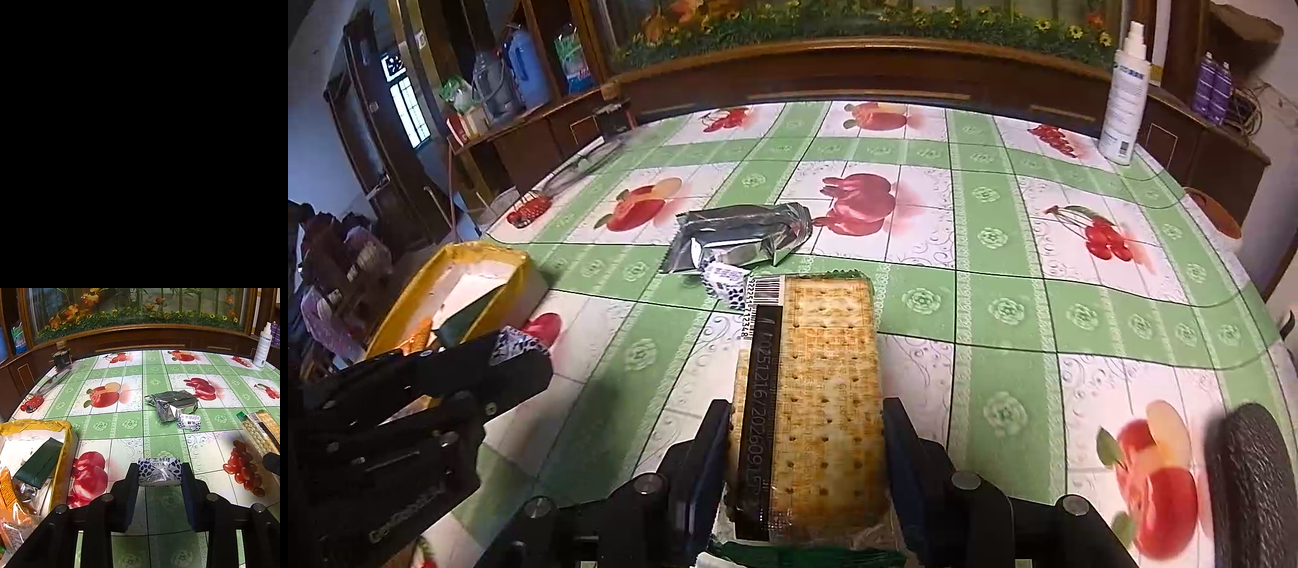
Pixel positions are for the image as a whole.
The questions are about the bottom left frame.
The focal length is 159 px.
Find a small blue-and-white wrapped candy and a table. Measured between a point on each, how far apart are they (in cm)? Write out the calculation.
Small blue-and-white wrapped candy: at (160, 472), depth ≈ 11.2 cm
Table: at (126, 422), depth ≈ 24.9 cm
Offset across the image ≈ 6.6 cm
Depth offset = 24.9 - 11.2 = 13.7 cm
Total distance = √(offset across the image² + depth offset²) = √(6.6² + 13.7²) = 15.2 cm
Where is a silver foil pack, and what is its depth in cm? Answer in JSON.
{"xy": [175, 405], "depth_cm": 23.6}
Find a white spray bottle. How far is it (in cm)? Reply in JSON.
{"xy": [263, 345], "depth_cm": 40.1}
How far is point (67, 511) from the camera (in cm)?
6.2
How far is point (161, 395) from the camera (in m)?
0.26
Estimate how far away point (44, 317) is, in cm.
76.3
